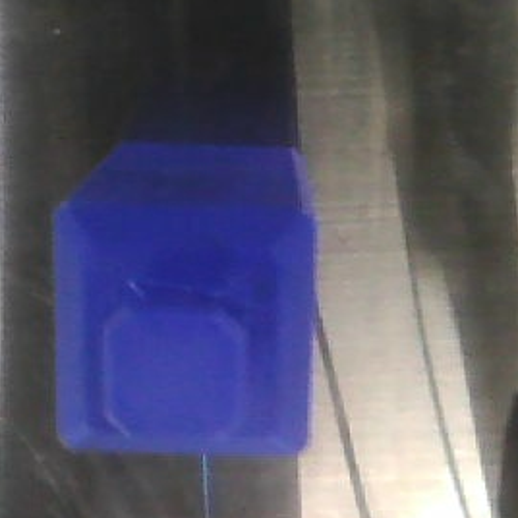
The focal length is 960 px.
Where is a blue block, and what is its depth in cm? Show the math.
Position in the image: (182, 240)
Edges: (57, 295), (314, 301)
Span in pixels = sqrt((314 - 57)**2 + (301 - 295)**2) = 257 px
Actual span ~ 4.3 cm
Depth = focal length * actual span / span in pixels = 960 * 4.3 / 257 = 16.1 cm
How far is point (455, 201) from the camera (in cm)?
23.4
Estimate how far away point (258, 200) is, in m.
0.170
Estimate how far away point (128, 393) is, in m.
0.158
